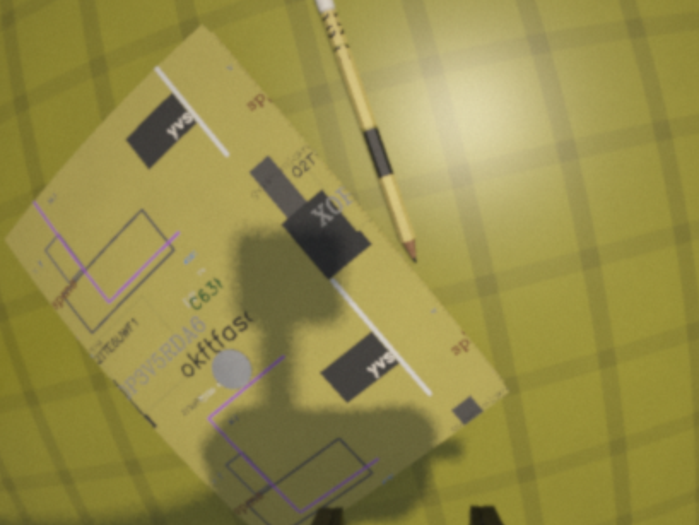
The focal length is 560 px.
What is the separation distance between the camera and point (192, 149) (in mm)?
237

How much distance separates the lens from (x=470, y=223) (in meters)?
0.247

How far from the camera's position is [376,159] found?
240 mm

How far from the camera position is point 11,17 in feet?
0.818

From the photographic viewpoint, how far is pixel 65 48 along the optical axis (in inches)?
9.83

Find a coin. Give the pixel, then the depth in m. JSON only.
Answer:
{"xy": [231, 368], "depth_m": 0.248}

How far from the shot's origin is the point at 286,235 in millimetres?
239

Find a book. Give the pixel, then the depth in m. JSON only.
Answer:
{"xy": [257, 276], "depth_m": 0.243}

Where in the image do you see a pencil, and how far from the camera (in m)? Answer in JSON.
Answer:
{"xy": [366, 118], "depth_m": 0.238}

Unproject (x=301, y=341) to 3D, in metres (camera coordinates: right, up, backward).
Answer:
(-0.021, -0.035, -0.246)

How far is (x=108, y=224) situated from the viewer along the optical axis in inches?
9.65

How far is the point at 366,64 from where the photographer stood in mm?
241

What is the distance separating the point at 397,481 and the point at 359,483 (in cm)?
2.5

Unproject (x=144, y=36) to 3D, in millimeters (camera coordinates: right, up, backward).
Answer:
(-101, 111, -246)
